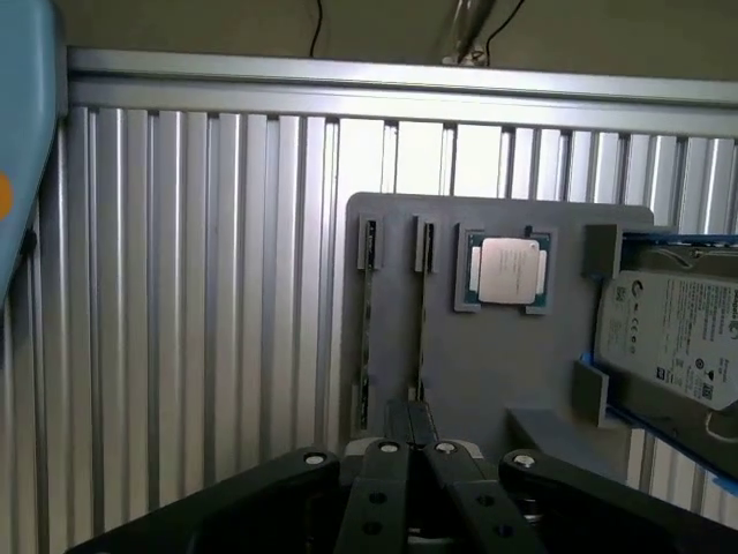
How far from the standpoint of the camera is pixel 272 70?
0.30 metres

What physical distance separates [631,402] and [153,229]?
1.060 ft

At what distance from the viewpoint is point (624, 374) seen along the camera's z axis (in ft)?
0.89

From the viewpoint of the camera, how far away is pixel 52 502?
12.69 inches

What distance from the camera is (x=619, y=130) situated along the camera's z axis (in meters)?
0.31

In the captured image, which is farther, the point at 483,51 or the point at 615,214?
the point at 483,51

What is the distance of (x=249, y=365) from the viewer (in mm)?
317

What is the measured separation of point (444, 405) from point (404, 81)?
0.724 ft

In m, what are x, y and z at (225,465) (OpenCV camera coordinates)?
(-0.102, 0.131, 0.323)

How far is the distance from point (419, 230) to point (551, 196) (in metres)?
0.10

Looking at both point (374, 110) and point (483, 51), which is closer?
point (374, 110)

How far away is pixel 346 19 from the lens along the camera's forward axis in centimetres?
110.1

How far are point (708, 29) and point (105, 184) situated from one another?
50.82 inches

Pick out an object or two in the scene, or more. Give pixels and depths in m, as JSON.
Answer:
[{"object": "CPU", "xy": [509, 271], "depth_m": 0.292}, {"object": "silver hard drive", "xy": [679, 336], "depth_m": 0.226}, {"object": "slatted metal table", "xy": [208, 324], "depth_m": 0.315}, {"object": "ram", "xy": [421, 330], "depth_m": 0.303}, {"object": "grey parts holder", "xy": [495, 369], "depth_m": 0.311}]

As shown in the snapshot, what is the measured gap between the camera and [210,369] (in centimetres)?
31.7

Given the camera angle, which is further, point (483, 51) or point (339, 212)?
point (483, 51)

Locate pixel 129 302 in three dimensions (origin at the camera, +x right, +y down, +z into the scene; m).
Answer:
(-0.165, 0.014, 0.313)

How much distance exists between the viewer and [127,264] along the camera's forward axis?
12.26 inches
